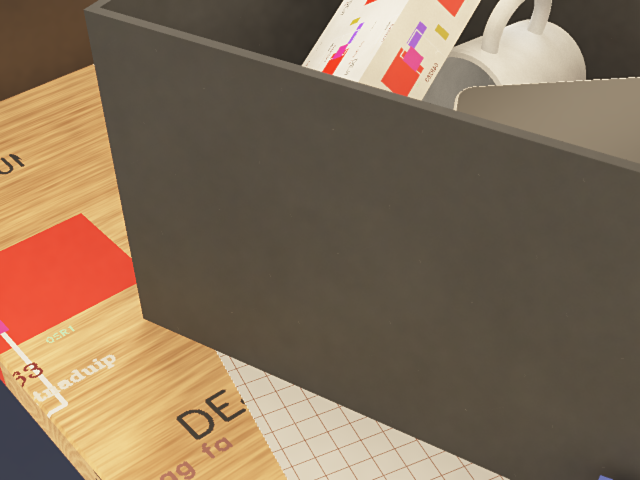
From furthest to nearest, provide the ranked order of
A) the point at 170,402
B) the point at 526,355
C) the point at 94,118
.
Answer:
1. the point at 94,118
2. the point at 170,402
3. the point at 526,355

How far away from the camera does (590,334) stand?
1.719 ft

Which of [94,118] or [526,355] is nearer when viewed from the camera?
[526,355]

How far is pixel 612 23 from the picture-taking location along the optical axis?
0.72 m

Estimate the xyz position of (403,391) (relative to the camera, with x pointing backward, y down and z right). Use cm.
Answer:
(-62.4, 8.3, 4.6)

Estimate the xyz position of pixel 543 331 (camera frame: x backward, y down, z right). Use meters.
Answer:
(-0.539, 0.044, 0.106)

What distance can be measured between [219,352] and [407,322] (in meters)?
0.16

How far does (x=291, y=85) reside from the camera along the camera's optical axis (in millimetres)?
540

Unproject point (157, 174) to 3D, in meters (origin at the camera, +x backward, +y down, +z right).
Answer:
(-0.636, -0.037, -0.091)

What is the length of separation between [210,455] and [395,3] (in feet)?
0.89

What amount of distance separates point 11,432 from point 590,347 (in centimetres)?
76.2

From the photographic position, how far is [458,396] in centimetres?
60.1

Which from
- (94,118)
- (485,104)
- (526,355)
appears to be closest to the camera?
(526,355)

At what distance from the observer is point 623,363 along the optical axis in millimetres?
523

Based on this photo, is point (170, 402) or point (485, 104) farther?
point (170, 402)

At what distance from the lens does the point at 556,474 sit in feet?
1.94

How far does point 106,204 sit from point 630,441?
1.422ft

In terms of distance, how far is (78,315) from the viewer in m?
0.74

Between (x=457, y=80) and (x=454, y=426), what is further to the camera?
(x=457, y=80)

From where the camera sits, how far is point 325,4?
79.1 cm

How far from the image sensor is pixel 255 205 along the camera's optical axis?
604mm

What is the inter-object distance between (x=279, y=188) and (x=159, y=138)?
0.08 meters

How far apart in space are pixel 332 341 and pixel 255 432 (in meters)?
0.07
